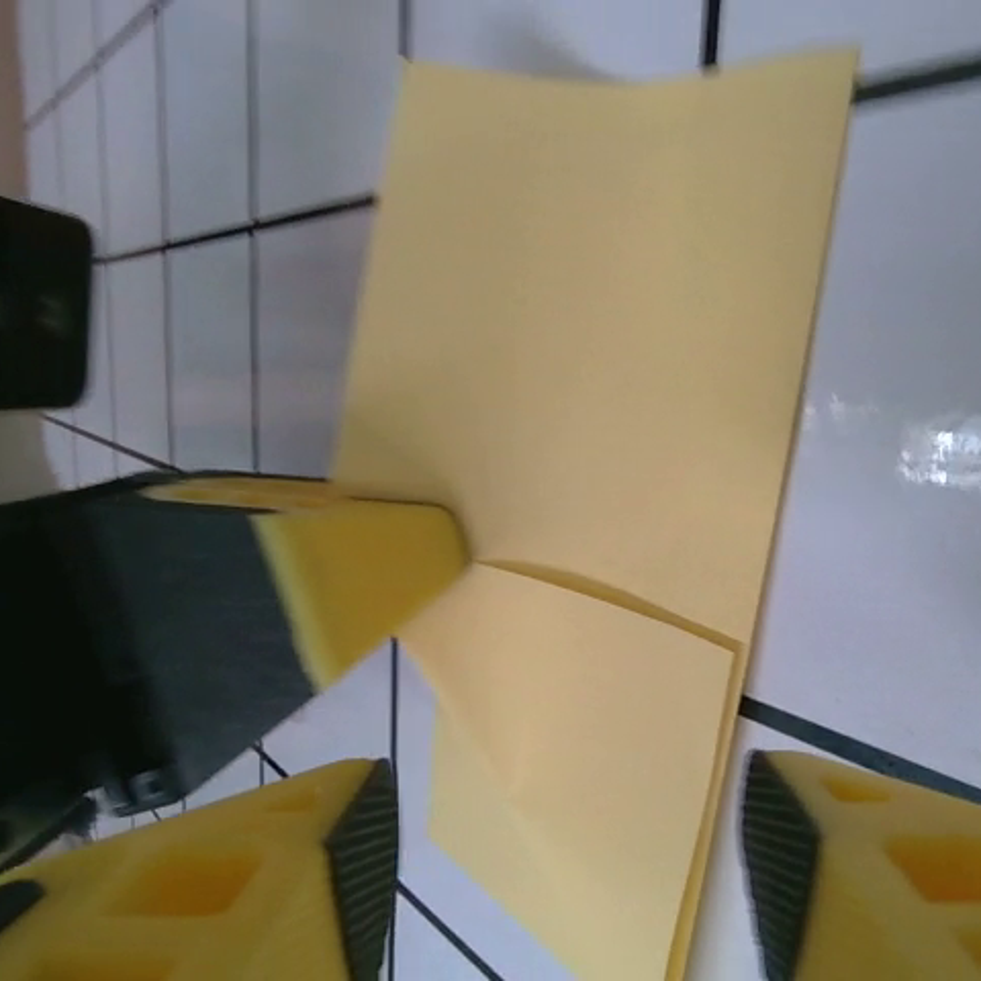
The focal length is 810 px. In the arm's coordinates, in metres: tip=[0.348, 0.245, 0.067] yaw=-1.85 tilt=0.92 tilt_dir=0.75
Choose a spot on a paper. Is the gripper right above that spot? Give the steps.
Paper: at (583, 336)
Going straight down, the gripper lands at: (831, 697)
Error right in the image ≈ -0.054 m
Error up in the image ≈ 0.065 m
Image right, in the arm's axes = (cos(yaw), sin(yaw)) = (cos(-1.85), sin(-1.85)) = (-0.276, -0.961)
Image up, in the arm's axes = (-sin(yaw), cos(yaw)) = (0.961, -0.276)
Move = error right × image right + error up × image up = -0.054 × (-0.276, -0.961) + 0.065 × (0.961, -0.276) = (0.077, 0.034) m
Goal = tip + move = (0.348, 0.245) + (0.077, 0.034) = (0.425, 0.279) m
Distance to move = √(0.077² + 0.034²) = 0.084 m
Lined up (within 0.02 m)? 0.084 ≥ 0.02, so no
